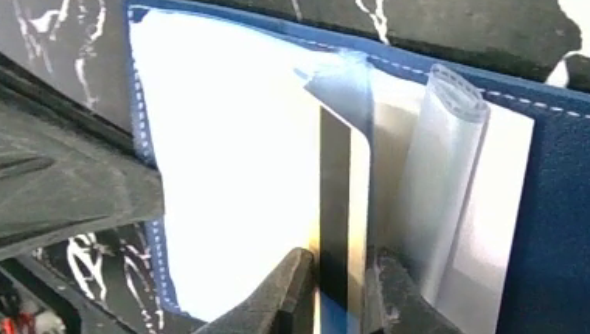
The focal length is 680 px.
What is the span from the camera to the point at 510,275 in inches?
5.29

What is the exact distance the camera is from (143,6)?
0.621ft

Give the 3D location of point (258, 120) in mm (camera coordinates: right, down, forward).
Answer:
(-8, -11, 166)

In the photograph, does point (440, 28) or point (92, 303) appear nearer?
point (440, 28)

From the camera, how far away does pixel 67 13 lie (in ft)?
0.753

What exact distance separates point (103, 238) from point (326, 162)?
160 millimetres

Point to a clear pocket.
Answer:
[443, 176]

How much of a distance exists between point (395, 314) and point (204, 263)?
109 millimetres

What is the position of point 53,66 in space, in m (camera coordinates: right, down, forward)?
(-0.085, -0.036, 0.251)

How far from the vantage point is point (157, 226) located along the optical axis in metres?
0.211

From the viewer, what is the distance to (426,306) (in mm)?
102

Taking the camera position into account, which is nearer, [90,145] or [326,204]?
[326,204]

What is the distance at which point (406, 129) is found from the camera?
139 mm

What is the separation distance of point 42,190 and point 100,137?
0.021 meters

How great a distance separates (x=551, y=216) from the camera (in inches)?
4.85

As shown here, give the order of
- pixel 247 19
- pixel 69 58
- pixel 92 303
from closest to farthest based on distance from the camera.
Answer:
pixel 247 19
pixel 69 58
pixel 92 303

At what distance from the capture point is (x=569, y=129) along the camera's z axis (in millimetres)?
116

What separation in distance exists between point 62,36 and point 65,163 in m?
0.064
